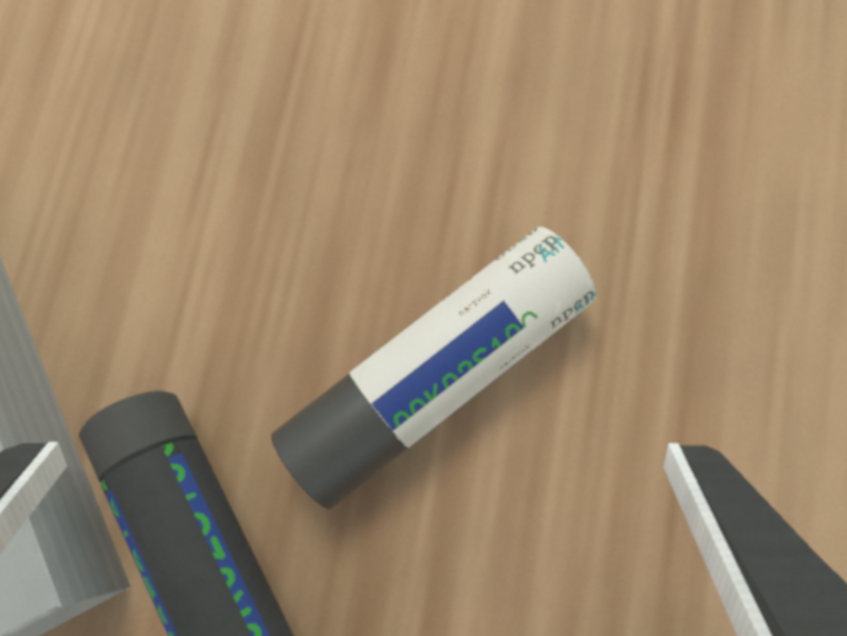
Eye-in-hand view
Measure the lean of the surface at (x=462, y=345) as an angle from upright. 79°
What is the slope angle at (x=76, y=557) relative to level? 90°
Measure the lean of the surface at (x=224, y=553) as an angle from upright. 38°
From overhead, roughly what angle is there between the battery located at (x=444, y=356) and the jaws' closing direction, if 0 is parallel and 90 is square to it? 38°
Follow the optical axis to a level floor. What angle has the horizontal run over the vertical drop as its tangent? 15°
